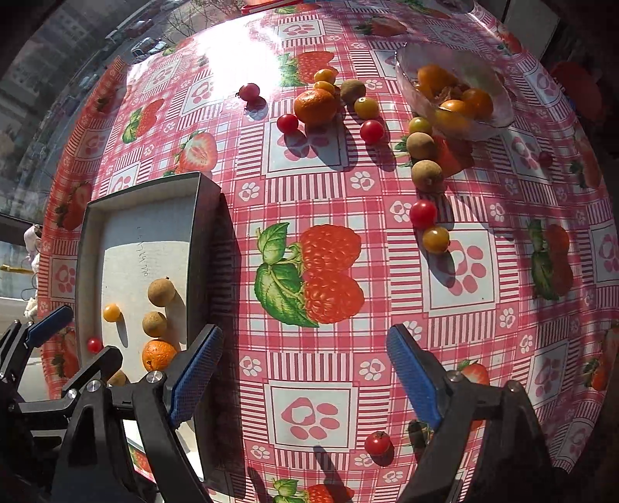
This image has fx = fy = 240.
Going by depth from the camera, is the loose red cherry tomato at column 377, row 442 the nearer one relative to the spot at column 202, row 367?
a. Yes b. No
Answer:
b. No
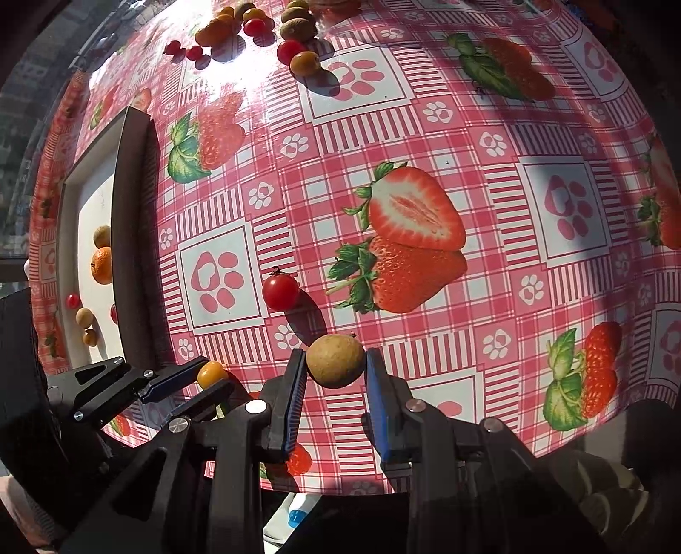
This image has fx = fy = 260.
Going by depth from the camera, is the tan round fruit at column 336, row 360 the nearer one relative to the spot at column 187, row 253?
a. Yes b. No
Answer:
a. Yes
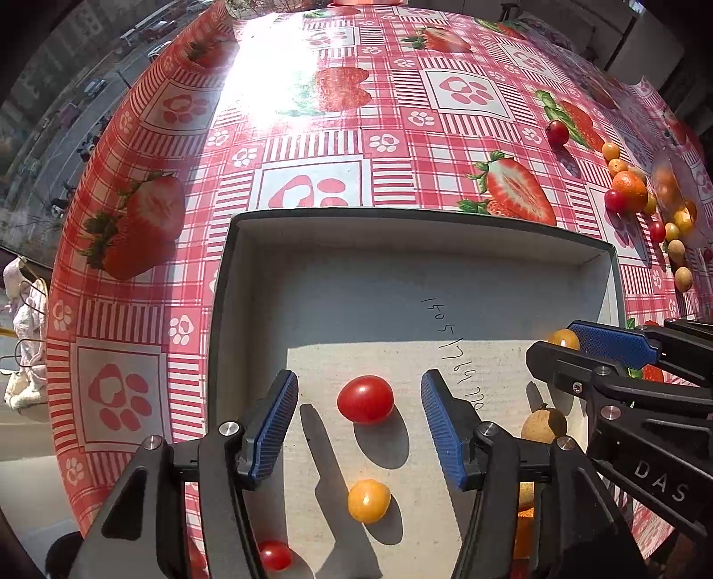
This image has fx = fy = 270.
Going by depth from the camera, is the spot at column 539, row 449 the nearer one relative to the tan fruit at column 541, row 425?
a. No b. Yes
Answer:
b. Yes
